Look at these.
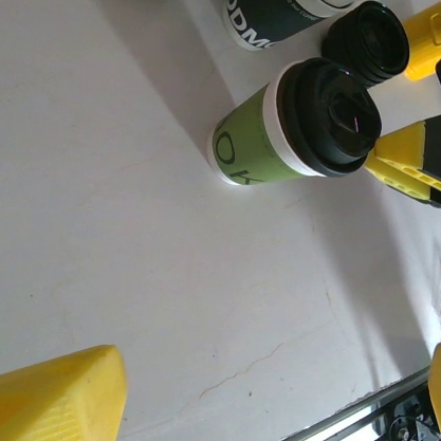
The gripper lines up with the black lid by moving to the right.
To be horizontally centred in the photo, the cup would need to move left.
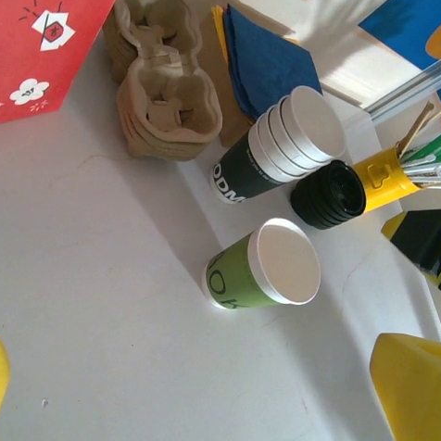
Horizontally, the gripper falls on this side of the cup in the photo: left
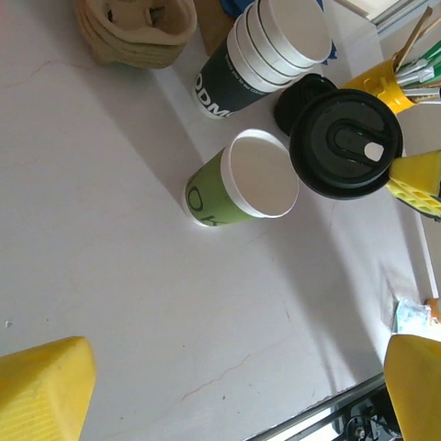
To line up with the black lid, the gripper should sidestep right.
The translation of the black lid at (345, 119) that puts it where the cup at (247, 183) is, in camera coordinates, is 7cm left, 5cm down and 5cm forward.
